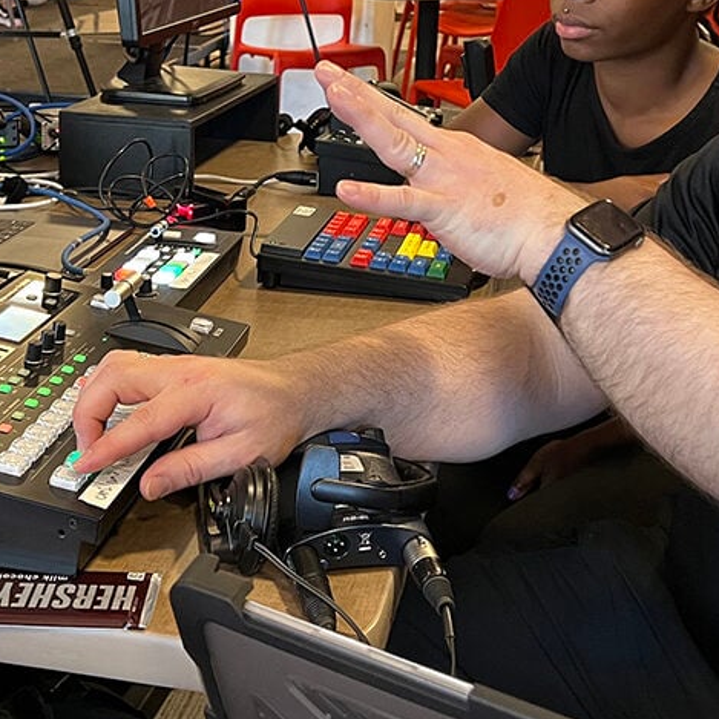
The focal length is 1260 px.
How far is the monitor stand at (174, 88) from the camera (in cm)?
187.1
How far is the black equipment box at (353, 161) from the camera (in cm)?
182.3
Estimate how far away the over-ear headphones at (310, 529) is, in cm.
91.9
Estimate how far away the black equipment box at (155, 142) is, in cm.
176.3
